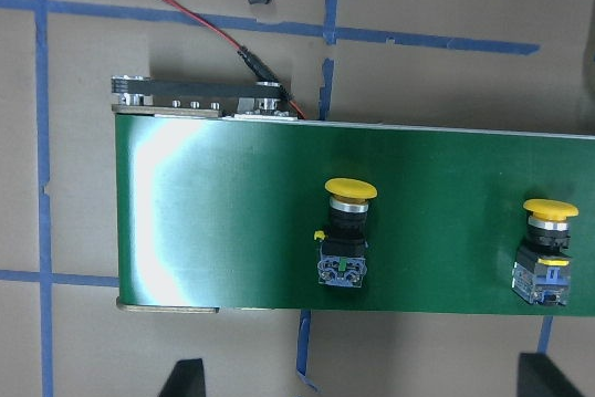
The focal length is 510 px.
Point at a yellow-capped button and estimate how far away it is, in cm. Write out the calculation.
Location: (546, 209)
Edges: (529, 210), (577, 210)
Span in the image = 577 - 529 = 48 px
Real span ≈ 3.6 cm
Depth = focal length * real span / span in the image = 510 * 3.6 / 48 = 38.2 cm
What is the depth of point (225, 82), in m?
0.442
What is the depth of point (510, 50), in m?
0.450
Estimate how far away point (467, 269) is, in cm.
41.0
